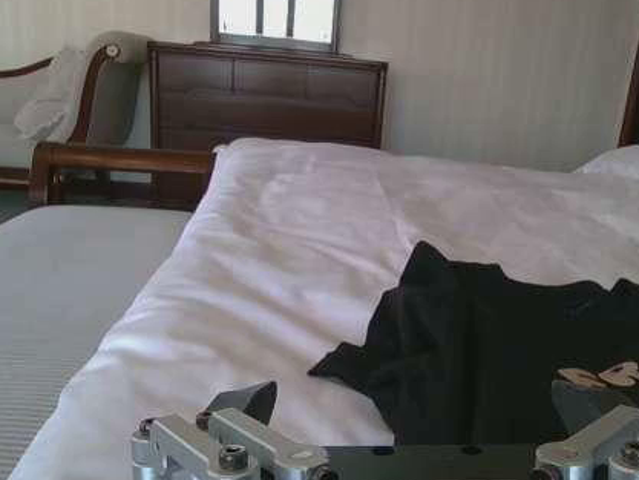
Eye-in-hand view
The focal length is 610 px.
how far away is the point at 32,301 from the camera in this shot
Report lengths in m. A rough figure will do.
approx. 1.00 m
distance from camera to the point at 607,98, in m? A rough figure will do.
approx. 3.55 m
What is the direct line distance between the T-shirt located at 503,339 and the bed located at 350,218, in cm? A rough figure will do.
approx. 43 cm
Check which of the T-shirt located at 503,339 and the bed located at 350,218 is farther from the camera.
the bed
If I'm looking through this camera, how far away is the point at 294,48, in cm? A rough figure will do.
approx. 331 cm
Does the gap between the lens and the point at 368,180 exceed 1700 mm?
no
